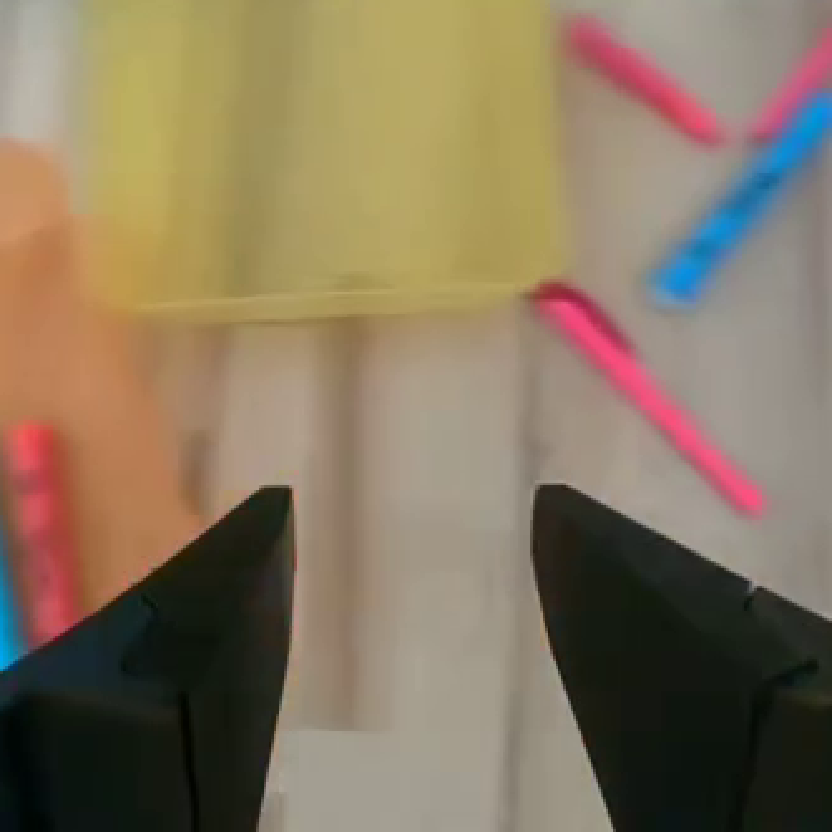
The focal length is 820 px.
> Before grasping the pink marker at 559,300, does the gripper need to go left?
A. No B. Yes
A. No
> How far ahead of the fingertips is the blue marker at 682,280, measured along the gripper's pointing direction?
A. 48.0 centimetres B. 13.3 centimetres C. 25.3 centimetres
C. 25.3 centimetres
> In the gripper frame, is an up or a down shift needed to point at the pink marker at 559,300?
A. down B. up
A. down
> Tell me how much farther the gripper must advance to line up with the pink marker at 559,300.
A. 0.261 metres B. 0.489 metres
A. 0.261 metres
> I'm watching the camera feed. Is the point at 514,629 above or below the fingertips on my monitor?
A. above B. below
B. below
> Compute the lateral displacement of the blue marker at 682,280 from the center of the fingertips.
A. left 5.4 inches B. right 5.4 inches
B. right 5.4 inches
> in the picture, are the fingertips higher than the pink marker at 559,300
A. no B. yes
A. no
